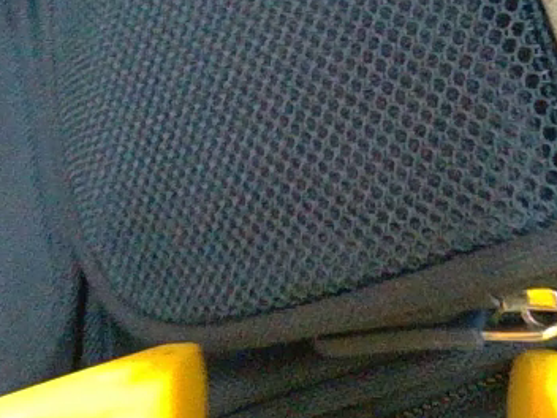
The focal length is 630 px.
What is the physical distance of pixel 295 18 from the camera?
8.3 cm

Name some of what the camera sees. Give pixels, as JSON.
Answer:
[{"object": "mesh pocket", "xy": [303, 72]}]

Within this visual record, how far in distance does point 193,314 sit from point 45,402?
0.072 ft

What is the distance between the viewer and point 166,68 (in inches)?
3.68

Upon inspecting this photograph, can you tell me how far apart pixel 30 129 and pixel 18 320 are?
3.9cm

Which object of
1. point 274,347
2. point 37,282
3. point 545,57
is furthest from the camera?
point 37,282

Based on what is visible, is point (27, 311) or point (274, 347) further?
point (27, 311)

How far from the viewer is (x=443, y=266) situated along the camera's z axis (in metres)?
0.075

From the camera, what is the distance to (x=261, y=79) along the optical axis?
3.34 inches

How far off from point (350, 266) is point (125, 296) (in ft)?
0.123

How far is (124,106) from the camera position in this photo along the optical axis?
0.099 meters

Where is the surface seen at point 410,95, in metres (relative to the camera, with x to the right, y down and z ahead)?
(0.016, -0.014, 0.075)

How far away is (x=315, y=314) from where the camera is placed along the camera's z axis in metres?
0.083

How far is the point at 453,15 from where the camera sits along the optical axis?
0.073 meters

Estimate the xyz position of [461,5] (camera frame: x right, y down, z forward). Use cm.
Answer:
(2.2, -2.5, 7.3)

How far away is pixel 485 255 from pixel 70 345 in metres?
0.084

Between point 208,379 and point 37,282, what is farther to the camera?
point 37,282

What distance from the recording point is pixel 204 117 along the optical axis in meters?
0.089
